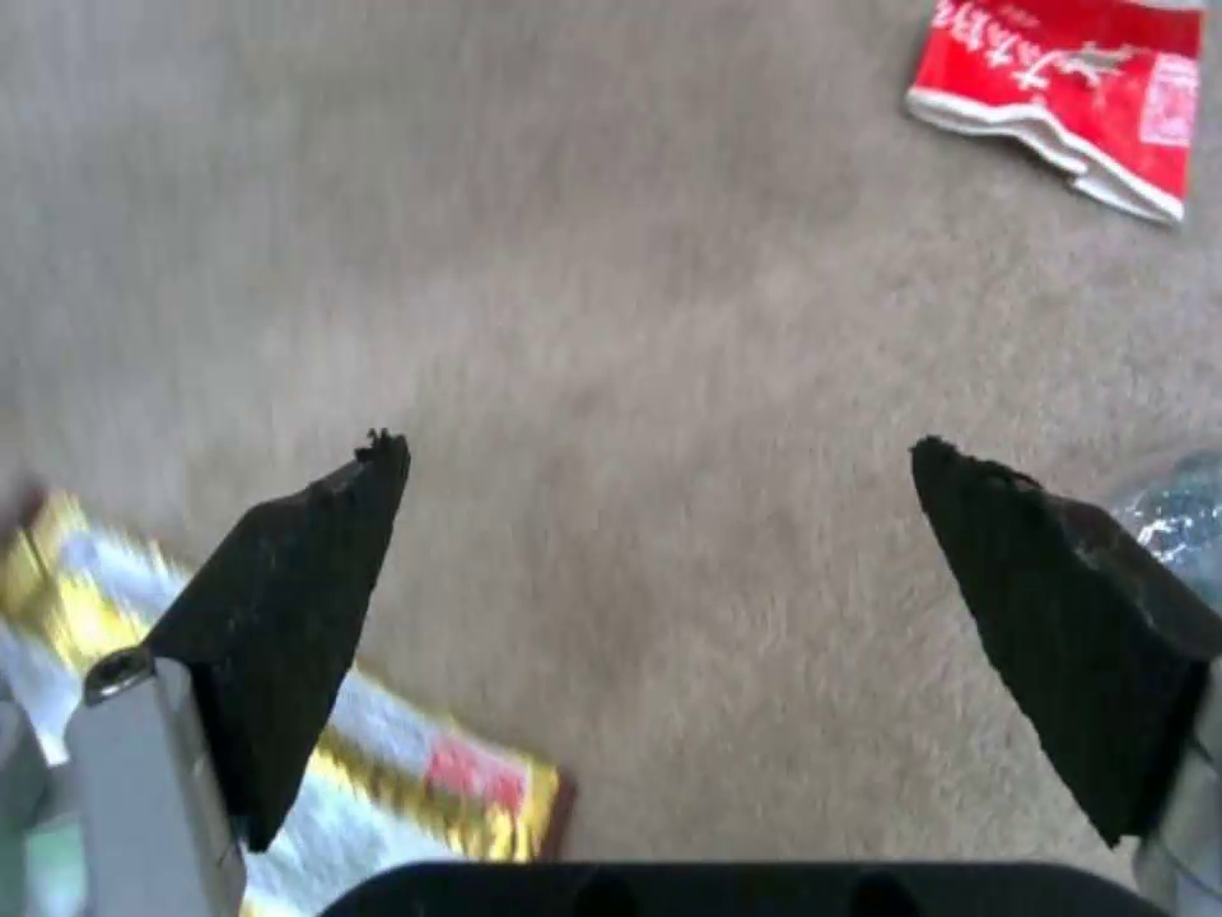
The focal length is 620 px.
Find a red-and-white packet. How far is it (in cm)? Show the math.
Location: (1069, 89)
Edges: (905, 93), (1196, 113)
Size in the image = √((1196 − 905)² + (113 − 93)²) = 292 px
True size ≈ 16.8 cm
Distance from the camera = focal length × true size / size in the image = 620 × 16.8 / 292 = 35.7 cm
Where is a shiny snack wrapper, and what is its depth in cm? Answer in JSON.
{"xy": [381, 778], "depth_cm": 19.7}
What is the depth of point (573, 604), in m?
0.23
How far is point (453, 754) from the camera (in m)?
0.21
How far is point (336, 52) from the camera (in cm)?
29.2
